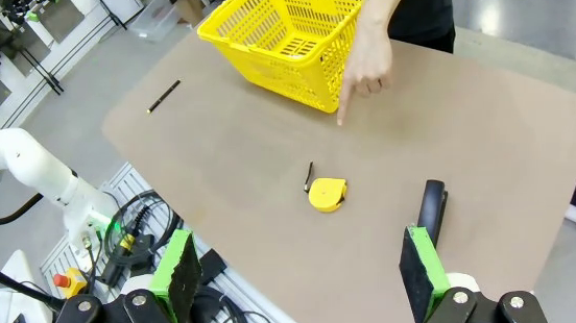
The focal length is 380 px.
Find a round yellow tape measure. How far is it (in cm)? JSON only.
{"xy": [326, 193], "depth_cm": 63.4}
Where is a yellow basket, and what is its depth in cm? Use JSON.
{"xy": [289, 31], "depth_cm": 97.5}
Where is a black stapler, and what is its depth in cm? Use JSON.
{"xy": [432, 213], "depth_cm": 51.2}
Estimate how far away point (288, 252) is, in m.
0.613
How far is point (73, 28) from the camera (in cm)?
387.7
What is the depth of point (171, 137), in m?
0.926
